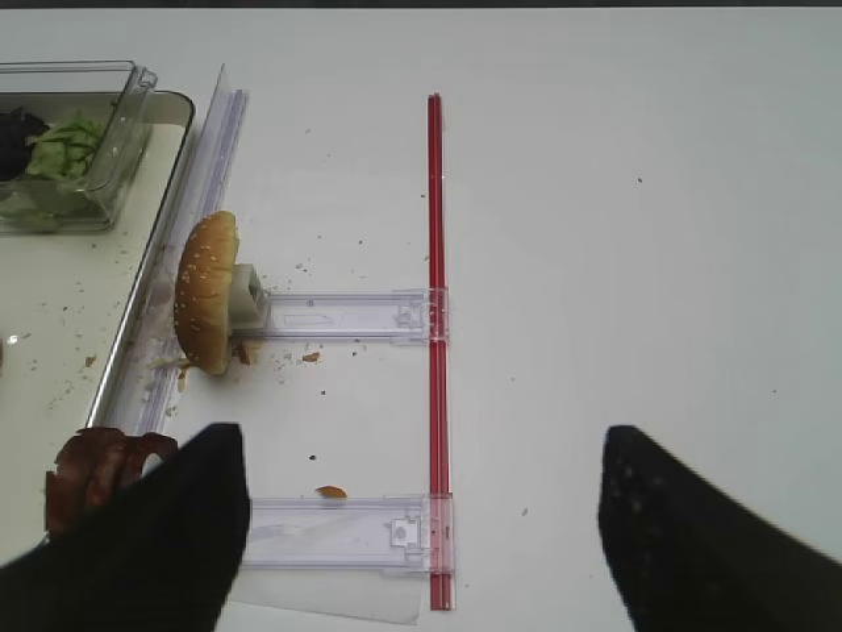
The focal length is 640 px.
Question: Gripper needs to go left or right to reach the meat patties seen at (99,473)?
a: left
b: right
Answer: a

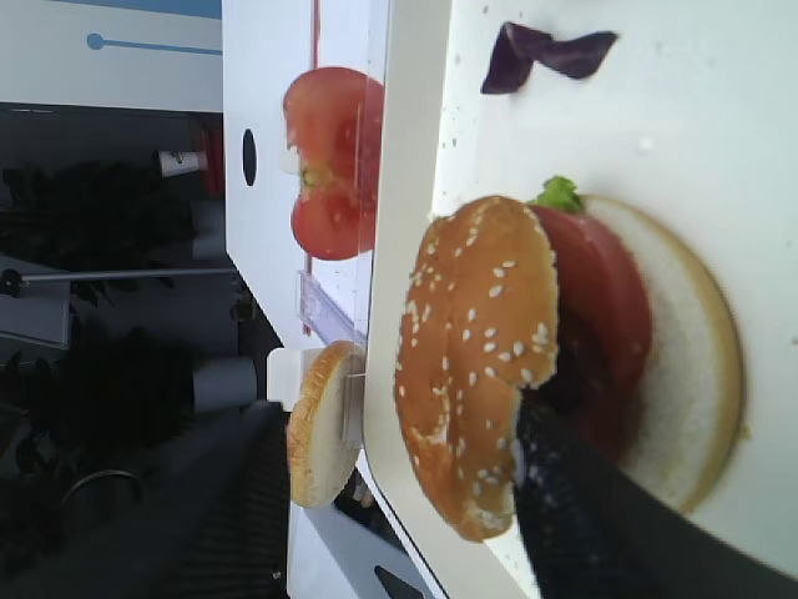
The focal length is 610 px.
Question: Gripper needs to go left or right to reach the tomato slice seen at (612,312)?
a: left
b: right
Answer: b

